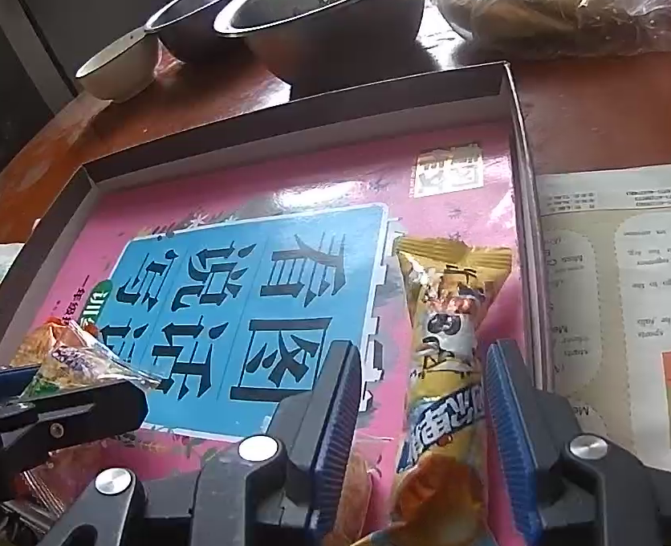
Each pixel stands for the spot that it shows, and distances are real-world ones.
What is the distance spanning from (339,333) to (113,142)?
0.378 m

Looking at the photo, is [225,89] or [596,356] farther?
[225,89]

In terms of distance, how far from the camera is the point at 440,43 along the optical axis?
1.081 feet

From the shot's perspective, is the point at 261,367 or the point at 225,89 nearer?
the point at 261,367

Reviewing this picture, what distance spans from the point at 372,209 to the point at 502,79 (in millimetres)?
91

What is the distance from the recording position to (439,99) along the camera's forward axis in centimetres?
23.5

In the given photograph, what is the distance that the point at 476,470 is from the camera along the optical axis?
0.371 ft

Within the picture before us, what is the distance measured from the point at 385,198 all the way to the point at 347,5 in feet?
0.426

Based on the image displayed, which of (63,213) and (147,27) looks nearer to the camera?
(63,213)

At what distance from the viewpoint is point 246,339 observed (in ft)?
0.664

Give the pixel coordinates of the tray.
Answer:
(518, 131)

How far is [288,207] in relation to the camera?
0.248 m

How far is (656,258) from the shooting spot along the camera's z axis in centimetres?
16.0

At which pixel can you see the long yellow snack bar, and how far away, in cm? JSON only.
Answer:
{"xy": [446, 413], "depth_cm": 12.0}

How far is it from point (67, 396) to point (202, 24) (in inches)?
16.28

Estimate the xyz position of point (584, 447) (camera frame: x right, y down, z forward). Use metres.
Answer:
(0.042, 0.032, 0.075)

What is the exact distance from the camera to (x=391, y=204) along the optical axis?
8.70 inches

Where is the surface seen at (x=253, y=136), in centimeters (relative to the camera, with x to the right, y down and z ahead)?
(-5.0, -7.8, 27.8)

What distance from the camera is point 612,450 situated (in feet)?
0.241
